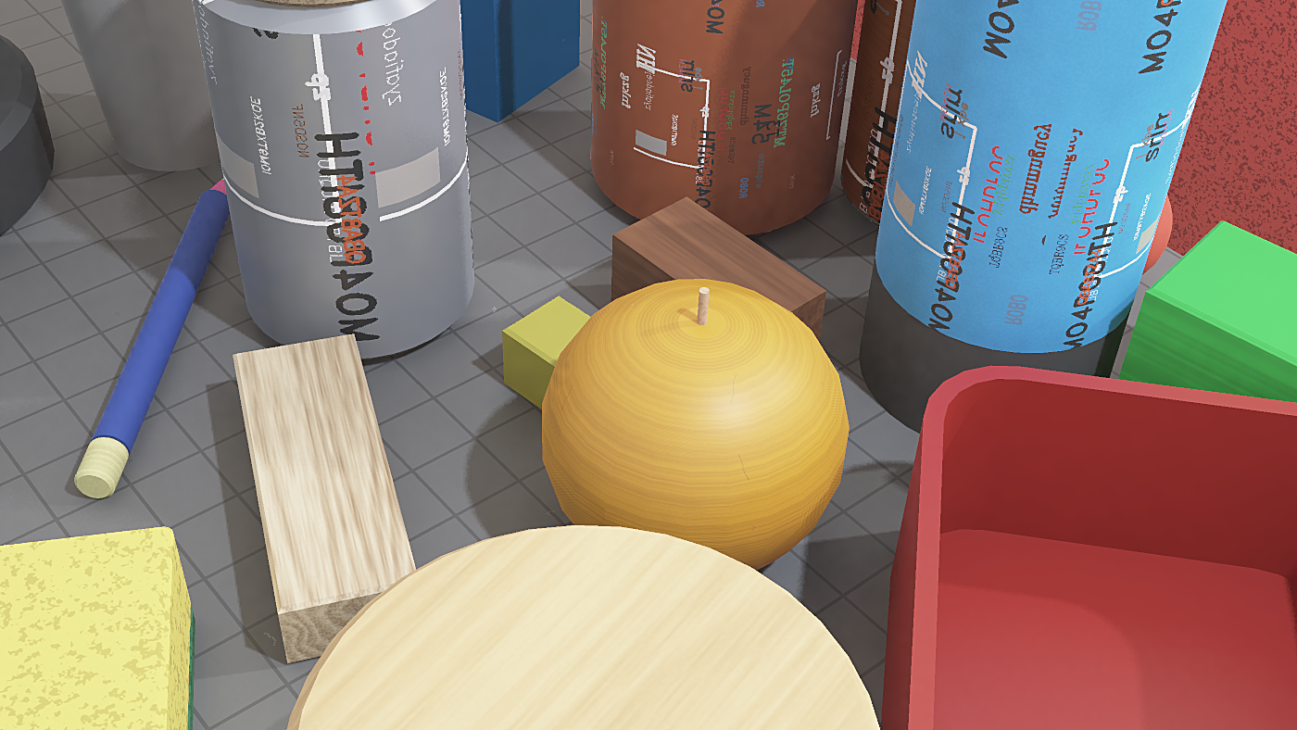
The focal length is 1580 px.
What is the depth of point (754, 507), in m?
0.38
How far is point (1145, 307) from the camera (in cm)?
42.8
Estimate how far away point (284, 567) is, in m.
0.40
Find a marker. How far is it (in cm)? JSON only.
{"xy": [153, 347], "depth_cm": 47.2}
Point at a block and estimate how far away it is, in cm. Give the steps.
Location: (321, 487)
Edges: (259, 508), (393, 485)
Size in pixels = √((393 - 259)² + (508 - 485)²) = 136 px
Actual size ≈ 3.5 cm
Distance = focal length × actual size / size in pixels = 1580 × 3.5 / 136 = 40.7 cm
